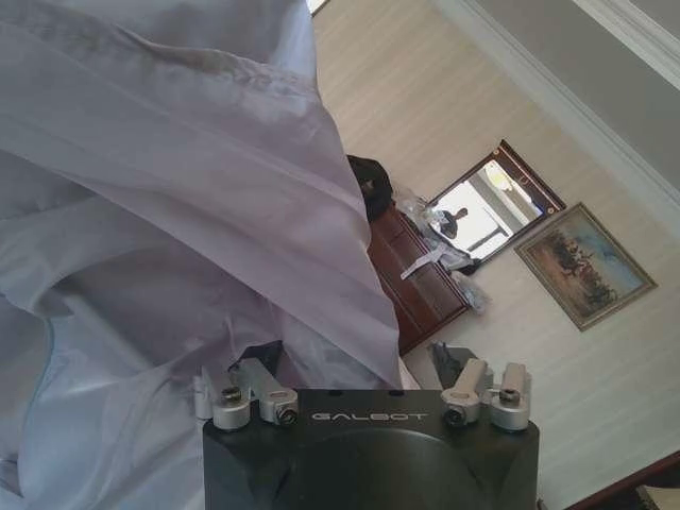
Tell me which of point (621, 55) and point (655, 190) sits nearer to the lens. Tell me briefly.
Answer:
Should be point (621, 55).
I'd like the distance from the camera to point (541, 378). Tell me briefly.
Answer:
Its depth is about 323 centimeters.
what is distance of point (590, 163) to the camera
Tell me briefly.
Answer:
About 326 centimeters.
